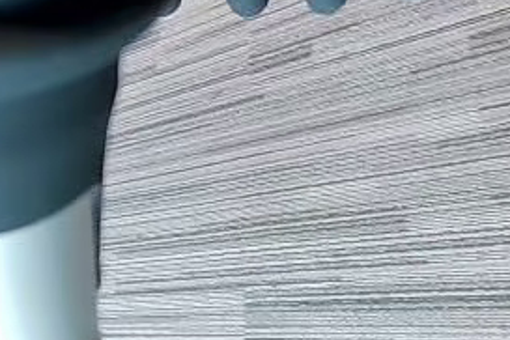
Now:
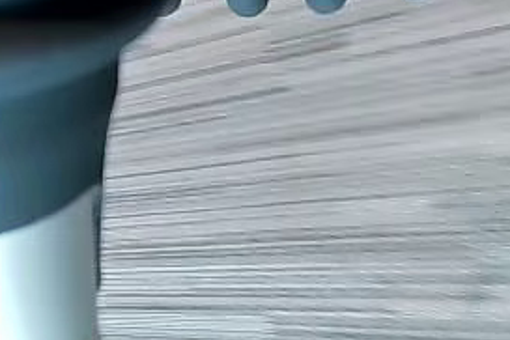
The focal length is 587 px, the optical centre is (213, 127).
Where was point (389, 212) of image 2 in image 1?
[339, 194]
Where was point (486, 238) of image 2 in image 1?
[417, 211]
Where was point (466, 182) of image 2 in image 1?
[400, 163]
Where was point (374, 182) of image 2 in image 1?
[327, 169]
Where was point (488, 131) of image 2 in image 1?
[417, 118]
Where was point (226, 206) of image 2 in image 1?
[209, 199]
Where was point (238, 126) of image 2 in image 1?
[217, 129]
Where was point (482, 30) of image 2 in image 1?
[412, 32]
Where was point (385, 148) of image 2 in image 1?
[335, 139]
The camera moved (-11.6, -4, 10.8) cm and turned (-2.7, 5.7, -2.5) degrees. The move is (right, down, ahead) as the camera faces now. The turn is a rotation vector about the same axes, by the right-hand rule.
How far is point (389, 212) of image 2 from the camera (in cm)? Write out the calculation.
Same point in image 1: (339, 194)
Lens distortion: small
Without the rotation = (339, 194) rotated by (2.7, -5.7, 2.5) degrees = (276, 169)
Disparity in x = 276 - 389 = -113 px
Pixels from centre = 276 - 213 = 63 px
Depth = (focal length * move right - pixels from centre * move ahead) / disparity = (587 * (-11.6) - 63 * 10.8) / (-113) = (-6809.2 - 680.4) / (-113) = -7489.6 / (-113) = 66.3 cm
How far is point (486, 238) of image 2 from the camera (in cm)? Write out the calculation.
Same point in image 1: (417, 211)
Lens distortion: small
Without the rotation = (417, 211) rotated by (2.7, -5.7, 2.5) degrees = (349, 188)
Disparity in x = 349 - 486 = -137 px
Pixels from centre = 349 - 213 = 136 px
Depth = (focal length * move right - pixels from centre * move ahead) / disparity = (587 * (-11.6) - 136 * 10.8) / (-137) = (-6809.2 - 1468.8) / (-137) = -8278 / (-137) = 60.4 cm
